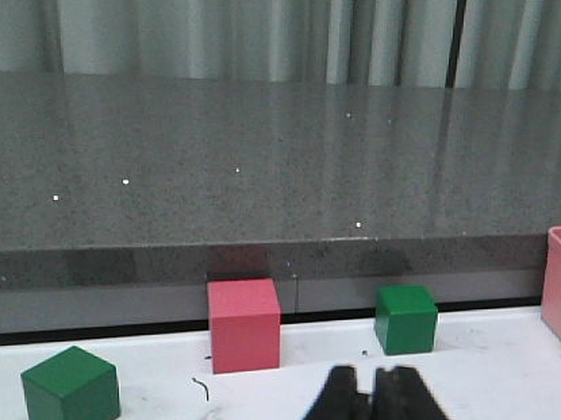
grip width for the pink cube at [242, 305] ... 0.058 m
the pink cube at [242, 305] overall length ... 0.083 m
the pink cube at [242, 305] camera depth ... 0.584 m
